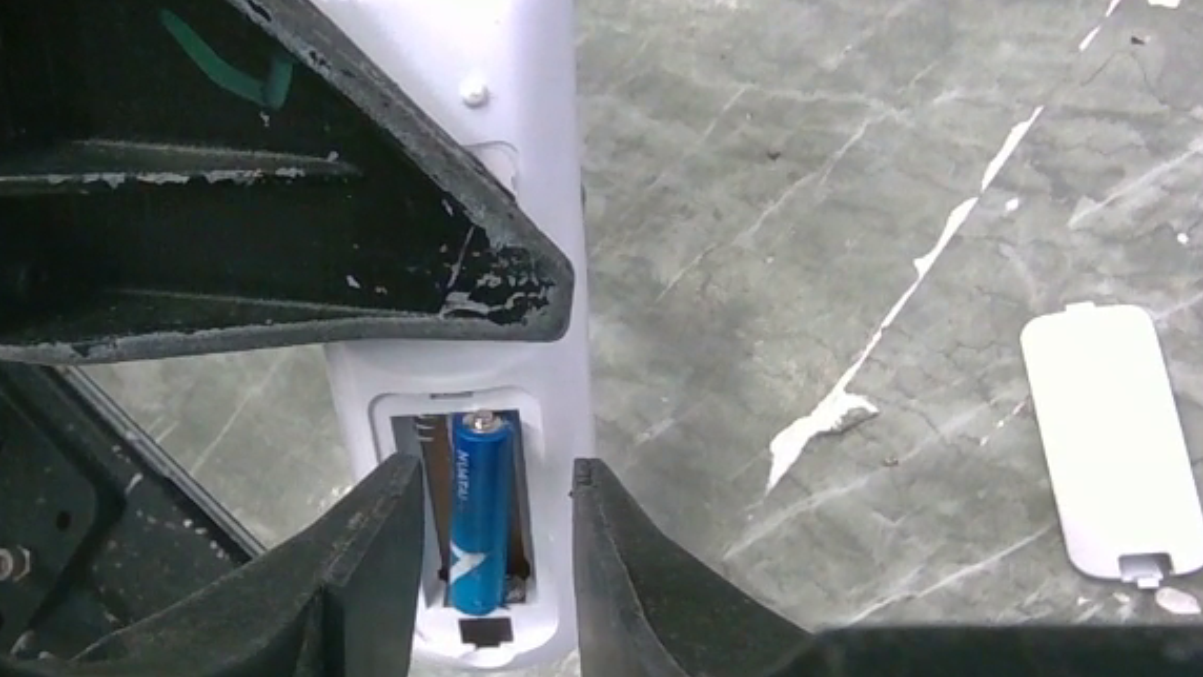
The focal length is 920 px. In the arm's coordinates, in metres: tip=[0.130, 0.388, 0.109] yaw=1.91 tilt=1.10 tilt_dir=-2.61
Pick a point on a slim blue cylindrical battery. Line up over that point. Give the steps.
Slim blue cylindrical battery: at (482, 436)
Spot straight below the gripper: (492, 471)
Offset right in the image ~ 0.000 m
Offset up in the image ~ 0.005 m
Image right, in the arm's axes = (cos(yaw), sin(yaw)) = (cos(1.91), sin(1.91)) = (-0.333, 0.943)
Image up, in the arm's axes = (-sin(yaw), cos(yaw)) = (-0.943, -0.333)
Move = offset right * image right + offset up * image up = 0.000 * (-0.333, 0.943) + 0.005 * (-0.943, -0.333) = (-0.005, -0.002) m
Goal = tip + move = (0.130, 0.388) + (-0.005, -0.002) = (0.125, 0.386) m
Distance to move = sqrt((-0.005)**2 + (-0.002)**2) = 0.005 m
Already lined up (within 0.02 m)? 0.005 < 0.02, so yes
